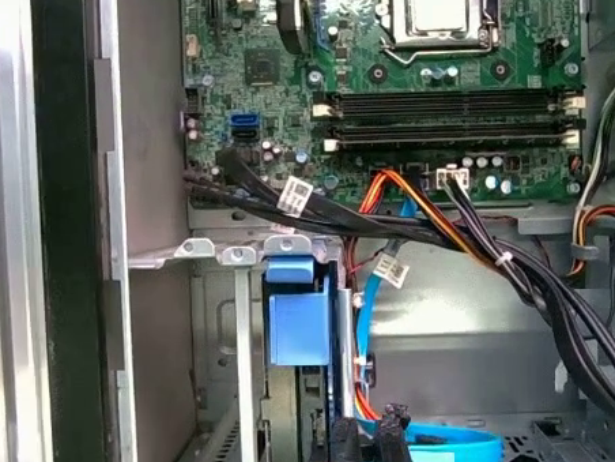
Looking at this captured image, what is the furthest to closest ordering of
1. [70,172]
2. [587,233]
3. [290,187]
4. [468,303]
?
1. [468,303]
2. [587,233]
3. [290,187]
4. [70,172]

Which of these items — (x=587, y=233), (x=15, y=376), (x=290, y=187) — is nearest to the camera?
(x=290, y=187)

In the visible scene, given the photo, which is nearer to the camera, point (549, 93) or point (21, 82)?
point (549, 93)

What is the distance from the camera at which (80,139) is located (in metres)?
0.184

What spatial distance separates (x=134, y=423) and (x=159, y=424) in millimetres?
92

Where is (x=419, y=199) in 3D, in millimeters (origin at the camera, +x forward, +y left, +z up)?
(288, -61, 17)

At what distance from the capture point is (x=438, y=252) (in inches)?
13.87

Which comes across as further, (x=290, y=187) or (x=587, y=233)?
(x=587, y=233)

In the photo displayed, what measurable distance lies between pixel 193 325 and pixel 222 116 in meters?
0.137

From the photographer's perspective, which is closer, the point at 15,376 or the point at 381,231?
the point at 381,231

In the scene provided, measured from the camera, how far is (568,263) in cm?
33.7

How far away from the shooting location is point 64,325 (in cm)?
18.7

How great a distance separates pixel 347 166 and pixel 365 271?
0.066m

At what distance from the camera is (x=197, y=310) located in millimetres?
360

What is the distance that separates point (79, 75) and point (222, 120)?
15.9cm

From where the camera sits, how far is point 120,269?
19.2 cm

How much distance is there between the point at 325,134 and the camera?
0.320 metres

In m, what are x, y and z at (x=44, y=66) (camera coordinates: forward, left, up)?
(0.184, 0.088, 0.055)

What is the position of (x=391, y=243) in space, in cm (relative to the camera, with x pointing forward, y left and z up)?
(29.7, -4.7, -0.7)

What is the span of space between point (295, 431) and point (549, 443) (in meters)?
0.187

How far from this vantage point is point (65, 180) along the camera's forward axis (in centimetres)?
18.5

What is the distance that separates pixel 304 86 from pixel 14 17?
0.666 ft

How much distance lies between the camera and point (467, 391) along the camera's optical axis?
0.354m
